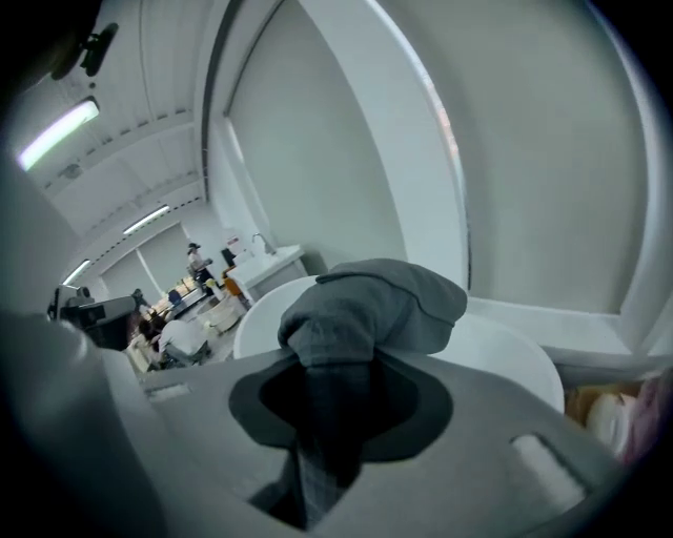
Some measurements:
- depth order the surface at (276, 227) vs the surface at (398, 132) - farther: the surface at (276, 227)
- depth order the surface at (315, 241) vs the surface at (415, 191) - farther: the surface at (315, 241)
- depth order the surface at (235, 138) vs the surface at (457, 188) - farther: the surface at (235, 138)
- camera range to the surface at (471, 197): 461 mm
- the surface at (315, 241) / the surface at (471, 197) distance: 1081 mm
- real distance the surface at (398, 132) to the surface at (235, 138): 2024 mm
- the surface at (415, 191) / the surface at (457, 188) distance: 143 mm
